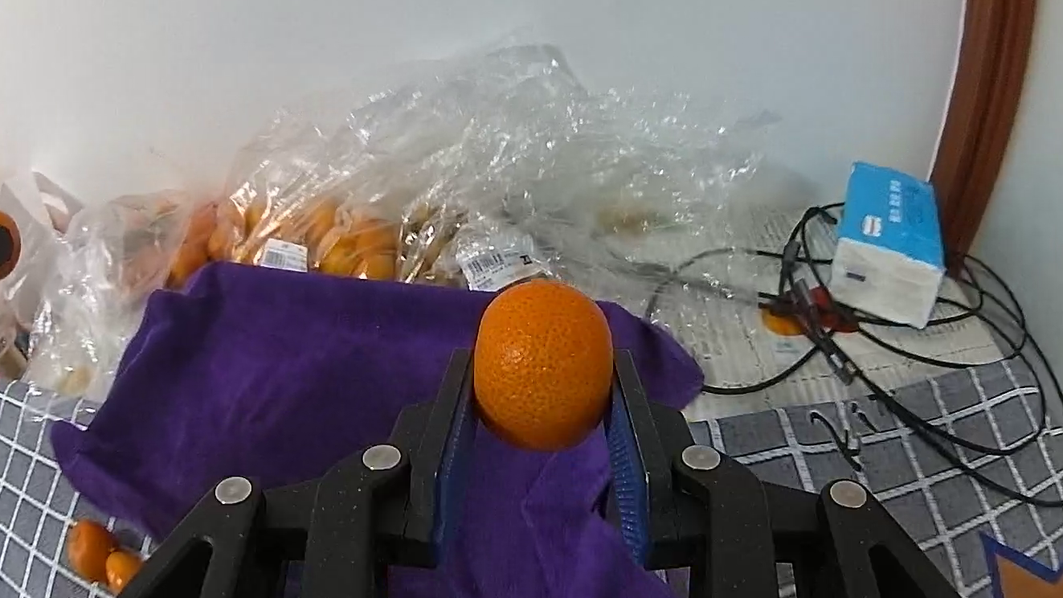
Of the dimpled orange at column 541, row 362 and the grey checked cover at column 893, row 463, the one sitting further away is the grey checked cover.
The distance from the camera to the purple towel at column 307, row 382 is 0.29 metres.
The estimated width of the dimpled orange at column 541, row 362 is 0.03 metres.
